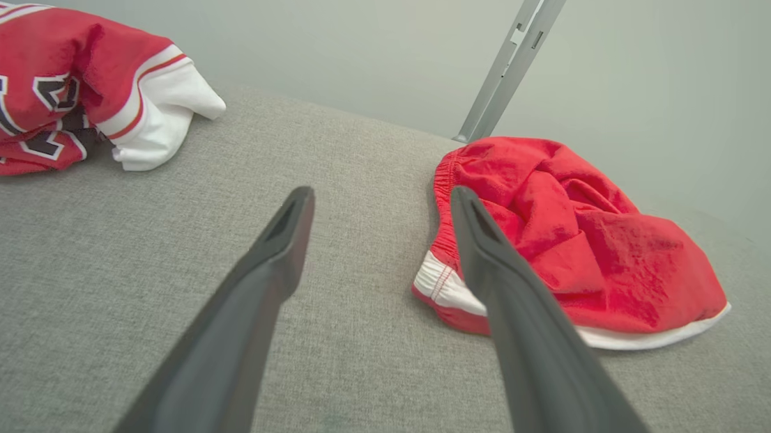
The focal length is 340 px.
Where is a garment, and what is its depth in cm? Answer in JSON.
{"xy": [60, 75], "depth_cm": 18.4}
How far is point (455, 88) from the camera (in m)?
0.733
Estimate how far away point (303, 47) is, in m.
0.675
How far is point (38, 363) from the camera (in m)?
0.143
